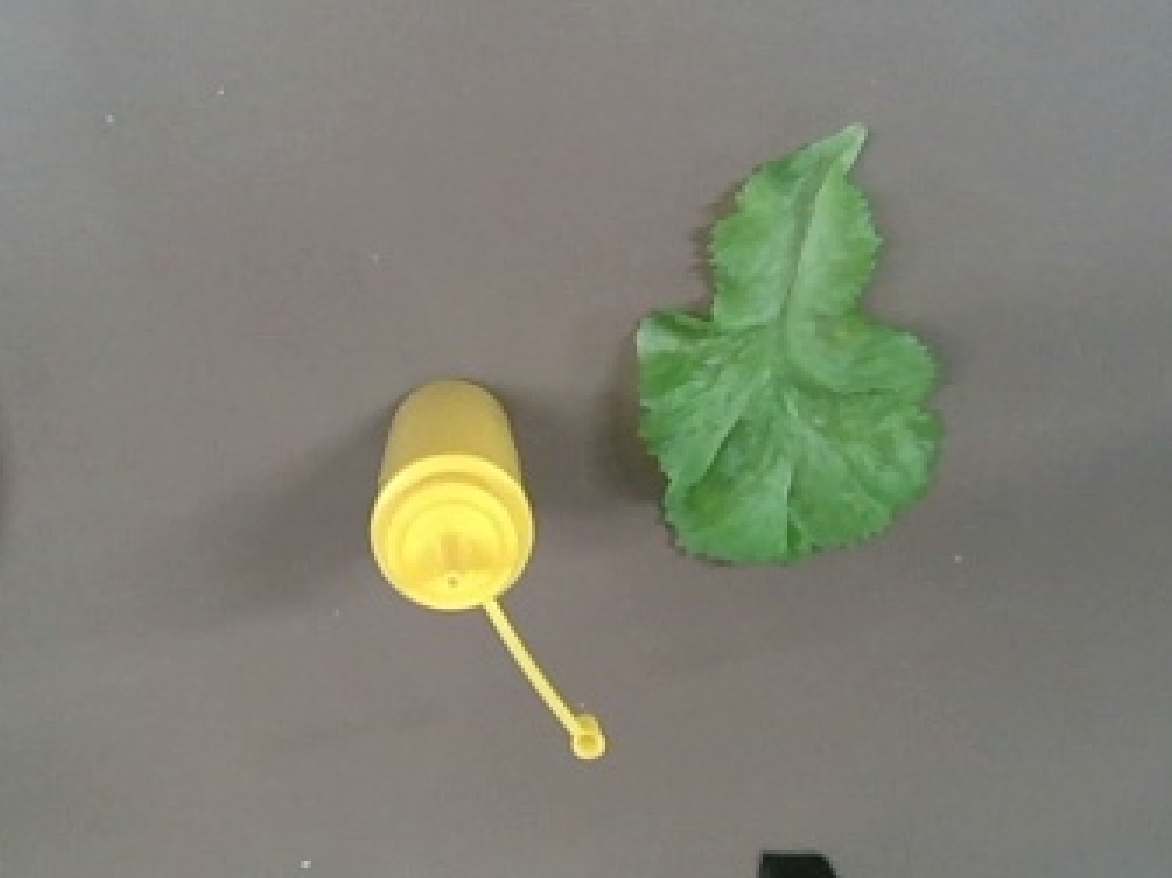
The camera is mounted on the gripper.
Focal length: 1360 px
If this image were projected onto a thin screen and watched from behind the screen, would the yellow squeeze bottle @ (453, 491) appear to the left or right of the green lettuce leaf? Right.
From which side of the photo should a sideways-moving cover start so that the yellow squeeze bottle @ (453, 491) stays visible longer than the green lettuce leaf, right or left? Right.
